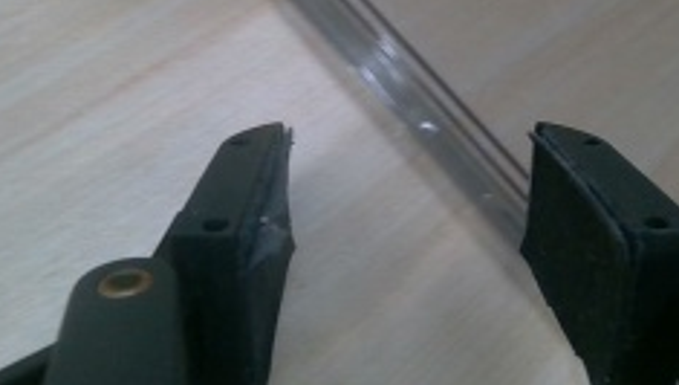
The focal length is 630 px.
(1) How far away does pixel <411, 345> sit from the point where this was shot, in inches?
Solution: I'd estimate 4.9 inches.
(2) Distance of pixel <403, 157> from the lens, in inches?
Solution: 5.3 inches, roughly.
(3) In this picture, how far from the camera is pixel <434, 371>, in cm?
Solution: The depth is 12.3 centimeters.
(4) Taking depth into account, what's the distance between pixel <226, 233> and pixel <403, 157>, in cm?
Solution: Close to 7.3 centimeters.
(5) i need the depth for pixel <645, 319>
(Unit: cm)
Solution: 7.1 centimeters from the camera.
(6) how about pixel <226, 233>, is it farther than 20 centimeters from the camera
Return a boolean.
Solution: False
